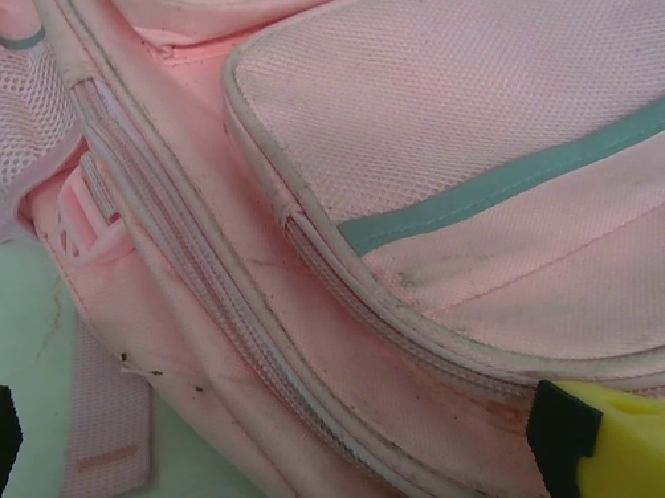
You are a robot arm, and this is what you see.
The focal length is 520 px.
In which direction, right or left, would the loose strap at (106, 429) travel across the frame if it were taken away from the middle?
left
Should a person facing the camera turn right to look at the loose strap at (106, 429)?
yes
